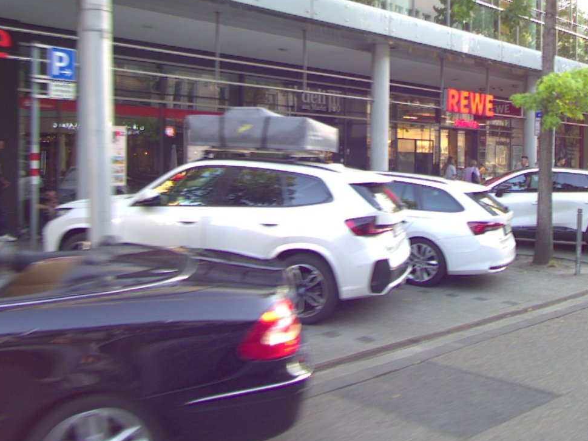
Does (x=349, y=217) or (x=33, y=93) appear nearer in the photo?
(x=349, y=217)

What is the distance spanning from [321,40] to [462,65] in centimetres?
490

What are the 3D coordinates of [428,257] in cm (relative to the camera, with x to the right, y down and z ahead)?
(182, 48, 814)

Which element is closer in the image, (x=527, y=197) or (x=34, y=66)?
(x=34, y=66)

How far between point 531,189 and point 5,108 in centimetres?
982

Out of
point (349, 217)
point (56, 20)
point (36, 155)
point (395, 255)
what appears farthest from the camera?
point (56, 20)

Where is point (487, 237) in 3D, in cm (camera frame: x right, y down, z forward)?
(253, 21, 781)

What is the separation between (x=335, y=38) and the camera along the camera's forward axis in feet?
41.6

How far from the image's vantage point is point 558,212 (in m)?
11.1

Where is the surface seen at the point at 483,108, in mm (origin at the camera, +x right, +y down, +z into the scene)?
(4991, -2809, 15410)

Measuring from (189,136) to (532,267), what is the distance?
19.8 feet

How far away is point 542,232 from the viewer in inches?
395

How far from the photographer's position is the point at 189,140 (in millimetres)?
6831

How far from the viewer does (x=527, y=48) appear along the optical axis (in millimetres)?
15561

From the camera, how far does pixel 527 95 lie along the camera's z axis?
9.44 m

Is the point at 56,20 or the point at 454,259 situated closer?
the point at 454,259

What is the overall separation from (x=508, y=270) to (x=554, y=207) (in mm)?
2729

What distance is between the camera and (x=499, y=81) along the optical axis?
18126 millimetres

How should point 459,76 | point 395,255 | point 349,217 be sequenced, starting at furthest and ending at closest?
point 459,76
point 395,255
point 349,217

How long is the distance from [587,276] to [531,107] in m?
2.64

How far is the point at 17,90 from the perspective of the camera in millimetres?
11117

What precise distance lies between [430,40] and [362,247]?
849cm

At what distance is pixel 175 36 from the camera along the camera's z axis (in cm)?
1218
